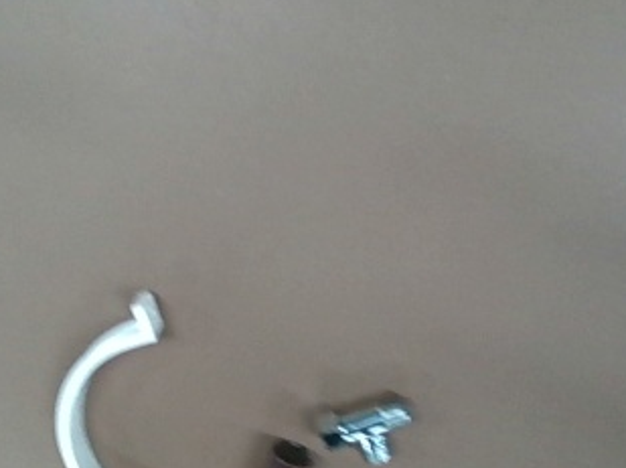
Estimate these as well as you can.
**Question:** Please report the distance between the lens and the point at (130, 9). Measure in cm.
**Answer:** Roughly 47.9 centimeters from the viewpoint.

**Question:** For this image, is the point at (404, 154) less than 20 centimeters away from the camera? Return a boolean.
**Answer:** False

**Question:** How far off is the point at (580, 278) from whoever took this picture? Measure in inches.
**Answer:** Maybe 19.4 inches.

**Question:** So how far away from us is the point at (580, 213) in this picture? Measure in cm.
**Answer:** Approximately 48.3 centimeters.

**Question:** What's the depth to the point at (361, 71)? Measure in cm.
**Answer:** Its depth is about 47.6 centimeters.

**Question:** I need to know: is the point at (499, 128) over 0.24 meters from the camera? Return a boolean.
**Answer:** True

